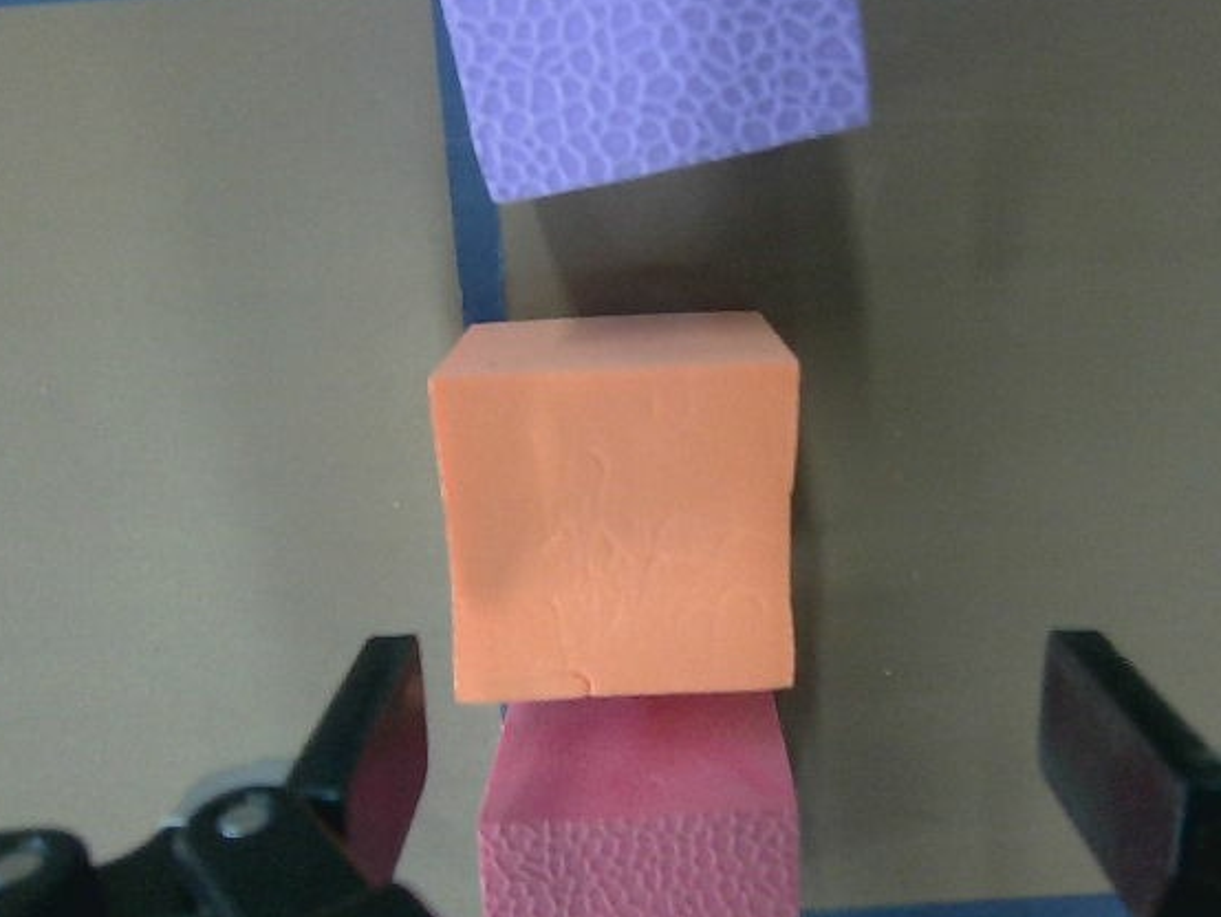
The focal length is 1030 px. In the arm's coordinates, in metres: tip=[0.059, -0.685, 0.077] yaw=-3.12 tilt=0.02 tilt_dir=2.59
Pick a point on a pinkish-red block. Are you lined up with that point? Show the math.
Pinkish-red block: at (635, 814)
Going straight down, the gripper lands at: (724, 601)
Error right in the image ~ -0.017 m
Error up in the image ~ -0.045 m
Image right, in the arm's axes = (cos(yaw), sin(yaw)) = (cos(-3.12), sin(-3.12)) = (-1.000, -0.022)
Image up, in the arm's axes = (-sin(yaw), cos(yaw)) = (0.022, -1.000)
Move = error right * image right + error up * image up = -0.017 * (-1.000, -0.022) + (-0.045) * (0.022, -1.000) = (0.016, 0.045) m
New position = tip + move = (0.059, -0.685) + (0.016, 0.045) = (0.075, -0.640) m
Length of the move = sqrt(0.016**2 + 0.045**2) = 0.048 m
Lined up (within 0.02 m)? 0.048 >= 0.02, so no
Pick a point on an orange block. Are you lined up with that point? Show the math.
Orange block: at (618, 450)
Going straight down, the gripper lands at: (724, 601)
Error right in the image ~ -0.017 m
Error up in the image ~ 0.027 m
Image right, in the arm's axes = (cos(yaw), sin(yaw)) = (cos(-3.12), sin(-3.12)) = (-1.000, -0.022)
Image up, in the arm's axes = (-sin(yaw), cos(yaw)) = (0.022, -1.000)
Move = error right * image right + error up * image up = -0.017 * (-1.000, -0.022) + 0.027 * (0.022, -1.000) = (0.018, -0.027) m
New position = tip + move = (0.059, -0.685) + (0.018, -0.027) = (0.077, -0.712) m
Length of the move = sqrt(0.018**2 + (-0.027)**2) = 0.032 m
Lined up (within 0.02 m)? 0.032 >= 0.02, so no
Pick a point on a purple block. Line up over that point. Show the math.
Purple block: at (646, 27)
Going straight down, the gripper lands at: (724, 601)
Error right in the image ~ -0.012 m
Error up in the image ~ 0.093 m
Image right, in the arm's axes = (cos(yaw), sin(yaw)) = (cos(-3.12), sin(-3.12)) = (-1.000, -0.022)
Image up, in the arm's axes = (-sin(yaw), cos(yaw)) = (0.022, -1.000)
Move = error right * image right + error up * image up = -0.012 * (-1.000, -0.022) + 0.093 * (0.022, -1.000) = (0.014, -0.093) m
New position = tip + move = (0.059, -0.685) + (0.014, -0.093) = (0.073, -0.778) m
Length of the move = sqrt(0.014**2 + (-0.093)**2) = 0.094 m
Lined up before the move (within 0.02 m)? 0.094 >= 0.02, so no
